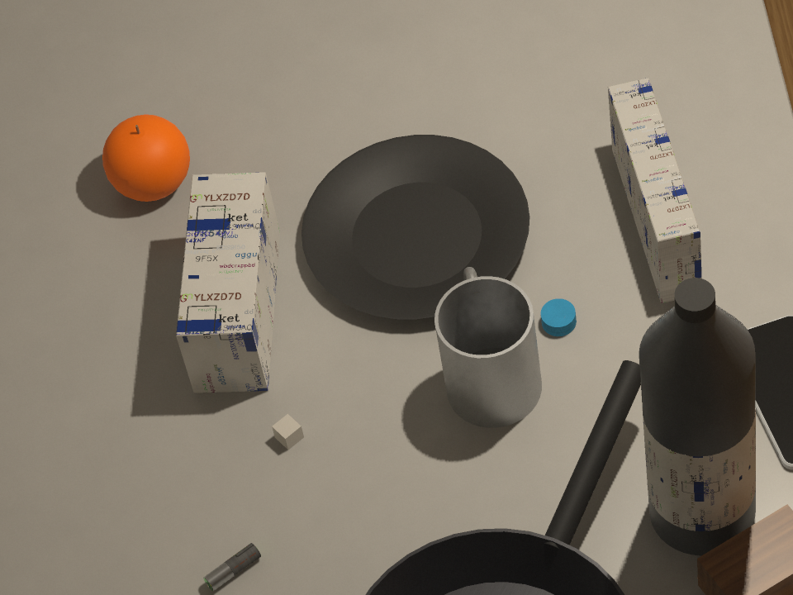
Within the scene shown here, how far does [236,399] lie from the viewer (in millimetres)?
2363

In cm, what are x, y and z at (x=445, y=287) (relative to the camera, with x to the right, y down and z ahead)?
(4.3, -0.8, 239.6)

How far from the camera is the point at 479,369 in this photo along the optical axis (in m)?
2.244

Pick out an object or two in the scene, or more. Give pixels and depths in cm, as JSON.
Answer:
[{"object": "mug", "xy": [484, 330], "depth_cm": 233.7}, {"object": "plate", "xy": [413, 224], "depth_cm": 244.6}]

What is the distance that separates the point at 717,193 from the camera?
7.983 ft

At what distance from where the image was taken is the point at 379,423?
7.652 ft

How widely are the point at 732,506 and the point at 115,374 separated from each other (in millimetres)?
570

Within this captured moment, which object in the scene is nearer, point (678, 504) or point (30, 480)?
point (678, 504)

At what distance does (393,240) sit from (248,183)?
0.147 meters

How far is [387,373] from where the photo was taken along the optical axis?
2.361 metres

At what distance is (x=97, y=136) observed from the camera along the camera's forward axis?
8.368 feet

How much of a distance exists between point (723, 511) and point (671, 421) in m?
0.138

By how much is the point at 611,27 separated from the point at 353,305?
39.5cm

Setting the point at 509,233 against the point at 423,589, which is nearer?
the point at 423,589

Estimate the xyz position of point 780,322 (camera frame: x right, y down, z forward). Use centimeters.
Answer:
(33.0, 2.2, 233.7)

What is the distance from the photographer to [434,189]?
8.089 ft

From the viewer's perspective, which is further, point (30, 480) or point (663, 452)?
point (30, 480)

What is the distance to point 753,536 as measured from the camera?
7.148 ft
